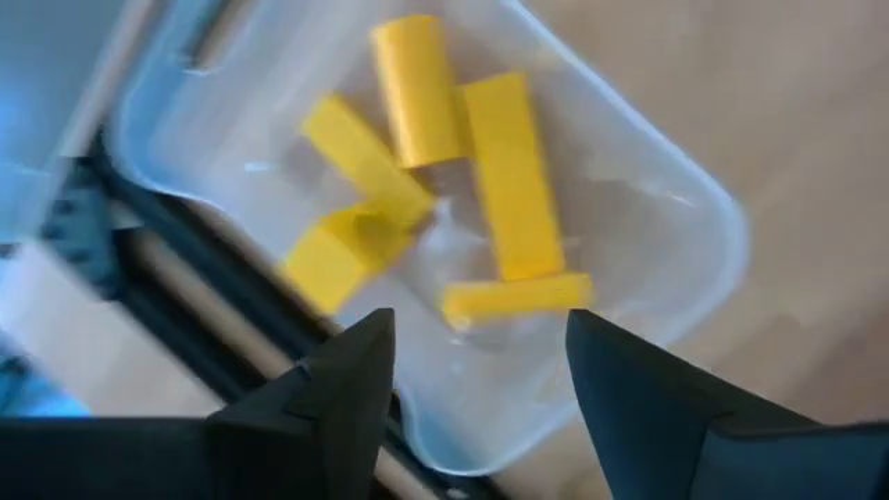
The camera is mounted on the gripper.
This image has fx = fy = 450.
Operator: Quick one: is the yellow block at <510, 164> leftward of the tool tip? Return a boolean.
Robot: false
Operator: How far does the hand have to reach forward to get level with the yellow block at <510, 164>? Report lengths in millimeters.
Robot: 106 millimeters
